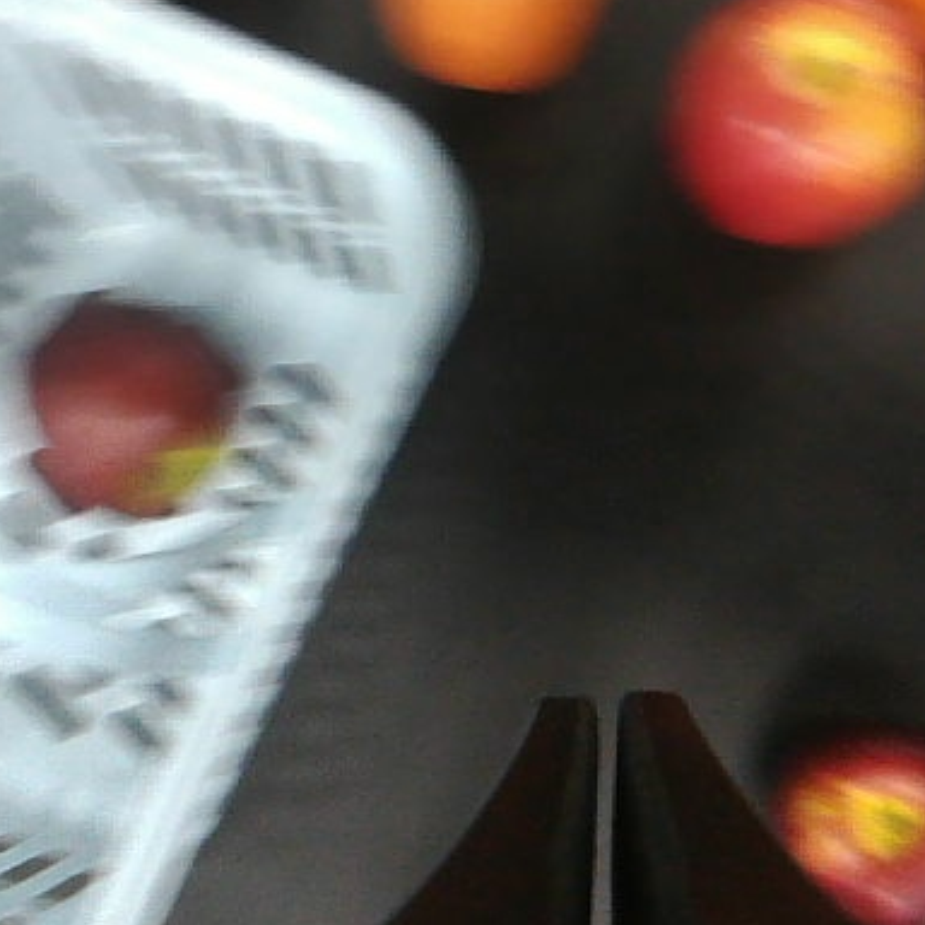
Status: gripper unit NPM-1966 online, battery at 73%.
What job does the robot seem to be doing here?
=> Probably putting fruit into a container
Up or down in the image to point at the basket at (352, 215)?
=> up
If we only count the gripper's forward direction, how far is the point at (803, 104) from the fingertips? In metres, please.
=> 0.29
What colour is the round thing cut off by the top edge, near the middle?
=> It is orange.
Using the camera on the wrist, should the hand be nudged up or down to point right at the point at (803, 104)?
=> up
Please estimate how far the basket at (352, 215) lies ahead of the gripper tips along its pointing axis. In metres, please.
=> 0.27
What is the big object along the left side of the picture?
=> It is a plastic basket with slotted openings.
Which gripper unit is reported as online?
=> NPM-1966
